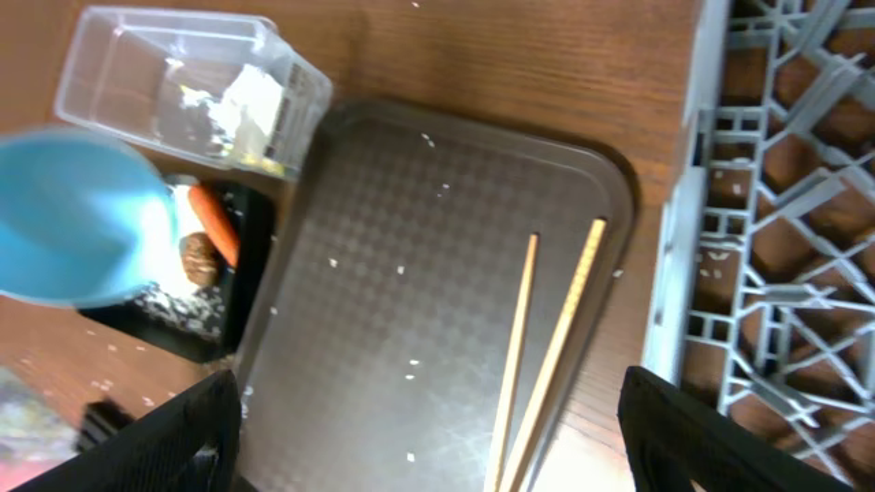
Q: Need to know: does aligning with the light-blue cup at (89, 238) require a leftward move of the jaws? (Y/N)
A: Y
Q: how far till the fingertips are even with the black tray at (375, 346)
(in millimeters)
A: 248 millimeters
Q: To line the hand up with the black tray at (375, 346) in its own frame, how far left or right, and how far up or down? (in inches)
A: left: 2.1 inches; down: 6.9 inches
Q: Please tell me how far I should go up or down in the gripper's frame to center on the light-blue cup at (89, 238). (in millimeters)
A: down: 56 millimeters
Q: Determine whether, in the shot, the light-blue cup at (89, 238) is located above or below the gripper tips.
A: above
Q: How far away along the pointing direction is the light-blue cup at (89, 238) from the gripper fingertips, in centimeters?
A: 21.5 centimeters
